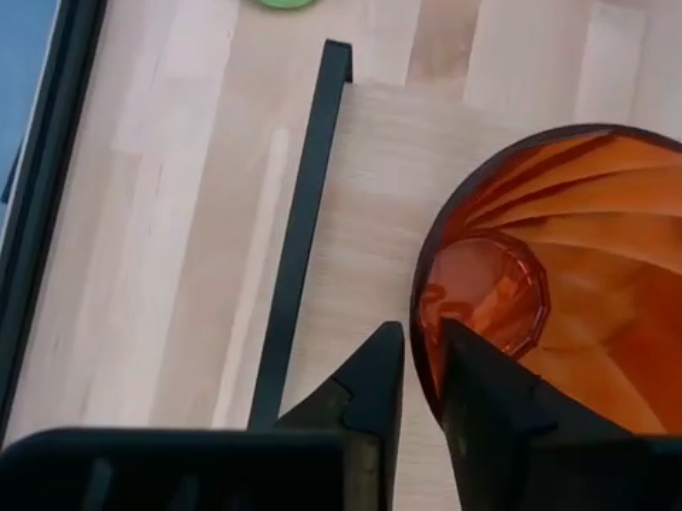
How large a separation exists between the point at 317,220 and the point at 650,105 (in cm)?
32.9

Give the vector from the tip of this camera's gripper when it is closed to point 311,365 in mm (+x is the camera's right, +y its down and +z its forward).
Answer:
(-32, 30, 102)

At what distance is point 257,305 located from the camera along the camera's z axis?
36.5 centimetres

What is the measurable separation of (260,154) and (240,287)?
0.107 m

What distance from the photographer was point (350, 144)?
21.8cm

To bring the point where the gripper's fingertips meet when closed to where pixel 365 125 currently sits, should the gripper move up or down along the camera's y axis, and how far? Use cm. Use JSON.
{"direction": "up", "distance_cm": 8.2}

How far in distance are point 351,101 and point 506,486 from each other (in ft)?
0.627

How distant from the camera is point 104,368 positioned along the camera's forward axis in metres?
0.365

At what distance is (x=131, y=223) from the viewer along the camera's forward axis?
37.4 centimetres

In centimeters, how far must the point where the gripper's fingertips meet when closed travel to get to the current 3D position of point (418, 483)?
12.9

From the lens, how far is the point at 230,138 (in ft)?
1.233

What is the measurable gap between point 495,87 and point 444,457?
296 millimetres

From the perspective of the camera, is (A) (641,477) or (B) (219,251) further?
(B) (219,251)

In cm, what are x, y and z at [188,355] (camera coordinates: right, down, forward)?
(-11.7, 7.7, 36.4)

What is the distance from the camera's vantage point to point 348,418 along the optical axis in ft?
0.199

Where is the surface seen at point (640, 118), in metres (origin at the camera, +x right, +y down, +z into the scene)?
(0.251, -0.116, 0.365)

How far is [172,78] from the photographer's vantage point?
0.382 metres

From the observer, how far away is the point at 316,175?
213 millimetres

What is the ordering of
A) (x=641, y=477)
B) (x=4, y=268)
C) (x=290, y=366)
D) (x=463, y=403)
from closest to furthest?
(x=641, y=477), (x=463, y=403), (x=290, y=366), (x=4, y=268)

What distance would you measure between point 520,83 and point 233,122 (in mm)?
237

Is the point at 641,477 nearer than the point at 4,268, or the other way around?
the point at 641,477

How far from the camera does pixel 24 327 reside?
1.204 feet

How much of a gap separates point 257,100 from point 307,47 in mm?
60

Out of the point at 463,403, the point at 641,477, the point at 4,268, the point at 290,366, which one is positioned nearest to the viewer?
the point at 641,477

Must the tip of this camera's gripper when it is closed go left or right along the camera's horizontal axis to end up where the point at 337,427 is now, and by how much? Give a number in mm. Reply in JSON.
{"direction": "left", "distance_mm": 20}

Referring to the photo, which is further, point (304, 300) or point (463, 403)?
point (304, 300)

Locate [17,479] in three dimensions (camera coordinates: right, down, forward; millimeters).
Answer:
(-25, 17, 37)
